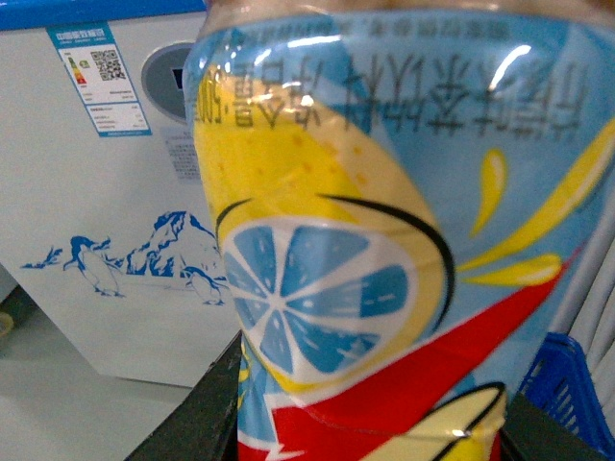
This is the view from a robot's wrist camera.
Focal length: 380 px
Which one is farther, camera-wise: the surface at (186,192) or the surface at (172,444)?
The surface at (186,192).
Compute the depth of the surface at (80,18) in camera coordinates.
315 millimeters.
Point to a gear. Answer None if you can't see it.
None
